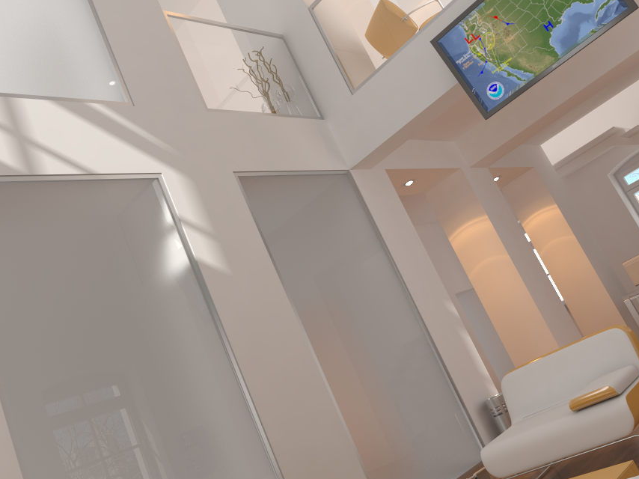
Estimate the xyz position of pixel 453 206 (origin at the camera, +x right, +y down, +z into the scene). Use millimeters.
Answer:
(1701, -415, 8437)

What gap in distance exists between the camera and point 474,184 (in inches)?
327

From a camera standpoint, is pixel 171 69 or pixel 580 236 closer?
pixel 171 69

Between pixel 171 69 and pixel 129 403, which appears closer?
pixel 129 403

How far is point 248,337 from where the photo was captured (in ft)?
15.5

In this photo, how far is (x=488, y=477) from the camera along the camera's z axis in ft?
13.5

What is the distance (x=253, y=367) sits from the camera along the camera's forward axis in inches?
182

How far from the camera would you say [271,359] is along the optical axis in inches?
188

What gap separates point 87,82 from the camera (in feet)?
16.1

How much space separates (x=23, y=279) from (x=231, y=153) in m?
2.19

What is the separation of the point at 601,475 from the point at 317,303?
282cm

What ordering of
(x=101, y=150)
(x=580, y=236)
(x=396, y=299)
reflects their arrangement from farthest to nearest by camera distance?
(x=580, y=236), (x=396, y=299), (x=101, y=150)

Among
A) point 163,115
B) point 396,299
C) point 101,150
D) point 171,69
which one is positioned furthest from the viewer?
point 396,299

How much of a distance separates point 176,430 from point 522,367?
2258mm

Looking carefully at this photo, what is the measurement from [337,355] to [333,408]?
0.46m

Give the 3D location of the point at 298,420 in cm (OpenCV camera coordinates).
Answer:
(-14, 126, 467)

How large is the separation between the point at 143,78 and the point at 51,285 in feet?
6.79

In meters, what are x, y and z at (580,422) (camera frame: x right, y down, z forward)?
(1.38, 0.97, 3.53)

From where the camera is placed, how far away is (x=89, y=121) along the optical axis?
15.5 feet

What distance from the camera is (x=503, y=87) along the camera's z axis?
5387 mm

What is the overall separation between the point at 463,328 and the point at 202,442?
3.30 meters

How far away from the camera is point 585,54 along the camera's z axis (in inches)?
291

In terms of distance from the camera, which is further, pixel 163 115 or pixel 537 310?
pixel 537 310
